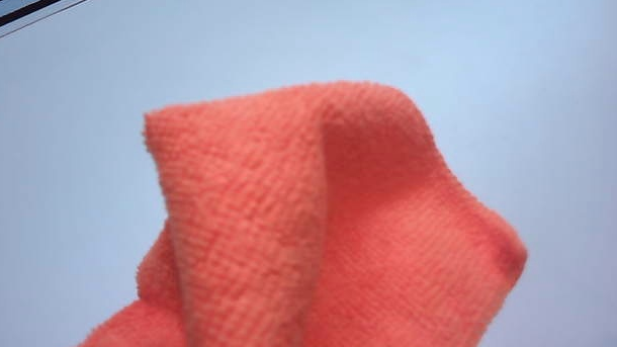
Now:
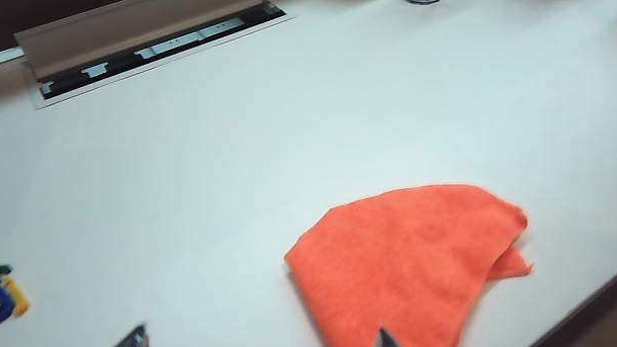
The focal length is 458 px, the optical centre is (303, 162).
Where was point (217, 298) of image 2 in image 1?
out of view
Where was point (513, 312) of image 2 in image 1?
out of view
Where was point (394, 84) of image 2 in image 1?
[349, 65]
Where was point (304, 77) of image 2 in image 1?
[206, 59]
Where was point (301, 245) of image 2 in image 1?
out of view
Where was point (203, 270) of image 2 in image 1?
out of view
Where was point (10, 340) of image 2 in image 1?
out of view
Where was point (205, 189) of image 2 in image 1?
[20, 304]
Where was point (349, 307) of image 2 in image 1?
out of view
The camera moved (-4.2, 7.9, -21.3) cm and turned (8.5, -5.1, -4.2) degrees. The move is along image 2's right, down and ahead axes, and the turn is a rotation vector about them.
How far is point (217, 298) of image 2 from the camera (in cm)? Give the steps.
Same point in image 1: out of view, so can't triangulate
Estimated depth ≈ 38.4 cm
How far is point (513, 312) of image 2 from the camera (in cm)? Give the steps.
Same point in image 1: out of view, so can't triangulate
Estimated depth ≈ 36.1 cm
